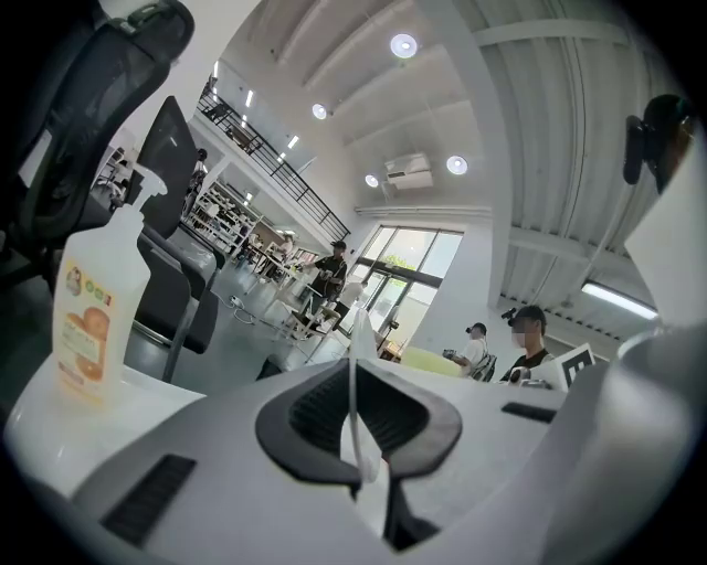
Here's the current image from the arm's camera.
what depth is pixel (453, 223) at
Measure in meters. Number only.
4.244

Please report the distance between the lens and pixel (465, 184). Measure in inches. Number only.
148.4

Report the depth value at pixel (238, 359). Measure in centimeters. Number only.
109.3

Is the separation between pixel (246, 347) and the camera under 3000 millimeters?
yes

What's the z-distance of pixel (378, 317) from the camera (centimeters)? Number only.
465.9

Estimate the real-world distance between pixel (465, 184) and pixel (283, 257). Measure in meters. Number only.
5.499

